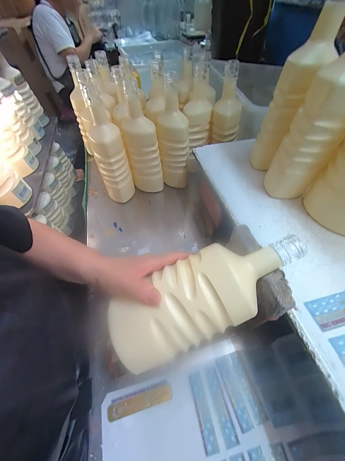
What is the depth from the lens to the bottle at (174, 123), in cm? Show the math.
Edges: (172, 71), (172, 187)
Actual size parallel to the image plane ≈ 28.4 cm
Size in pixels = 187 - 71 = 116 px
Focal length ≈ 190 px
Depth = focal length × actual size / size in pixels = 190 × 28.4 / 116 = 46.5 cm
